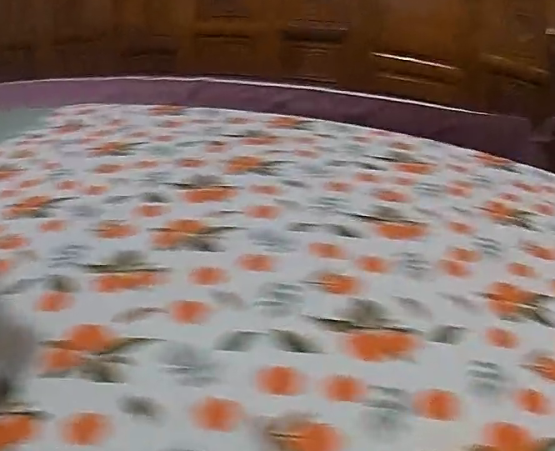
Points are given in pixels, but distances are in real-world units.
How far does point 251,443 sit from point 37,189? Roughly 366 mm.
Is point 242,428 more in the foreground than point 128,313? yes
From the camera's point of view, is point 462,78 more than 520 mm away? yes
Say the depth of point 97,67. It's 1412 mm away.
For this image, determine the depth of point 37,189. That's 478 mm.
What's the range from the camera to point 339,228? 409 mm.
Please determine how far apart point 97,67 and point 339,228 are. I get 1245 mm.
